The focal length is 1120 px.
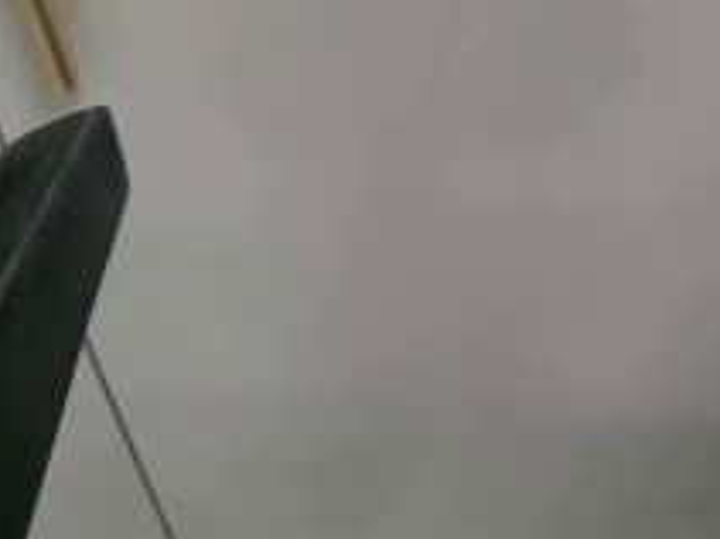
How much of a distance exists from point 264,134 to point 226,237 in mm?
60

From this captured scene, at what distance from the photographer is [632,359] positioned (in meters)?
0.477

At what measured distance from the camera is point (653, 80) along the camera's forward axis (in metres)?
0.348

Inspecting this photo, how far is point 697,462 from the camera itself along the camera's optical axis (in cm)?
54.7

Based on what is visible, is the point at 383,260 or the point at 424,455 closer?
the point at 383,260

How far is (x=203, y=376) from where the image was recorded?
0.505 meters

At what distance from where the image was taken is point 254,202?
1.332 ft

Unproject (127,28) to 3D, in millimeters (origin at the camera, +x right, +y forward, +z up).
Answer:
(-70, 339, 74)

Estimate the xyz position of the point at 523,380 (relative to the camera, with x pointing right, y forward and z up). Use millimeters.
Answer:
(73, 494, -48)

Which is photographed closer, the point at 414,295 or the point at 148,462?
the point at 414,295

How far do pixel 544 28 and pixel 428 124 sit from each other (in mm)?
55

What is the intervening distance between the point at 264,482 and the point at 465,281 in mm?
204

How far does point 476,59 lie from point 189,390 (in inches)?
9.40

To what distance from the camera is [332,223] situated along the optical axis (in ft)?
1.355

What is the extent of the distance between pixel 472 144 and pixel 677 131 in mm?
70

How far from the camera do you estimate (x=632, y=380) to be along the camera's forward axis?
0.489 meters

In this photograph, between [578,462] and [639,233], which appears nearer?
[639,233]

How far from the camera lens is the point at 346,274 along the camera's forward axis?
1.438ft

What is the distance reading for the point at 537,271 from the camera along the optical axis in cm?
43.0

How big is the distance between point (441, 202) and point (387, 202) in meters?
0.020

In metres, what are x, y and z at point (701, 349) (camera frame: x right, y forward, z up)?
(0.146, 0.467, -0.034)
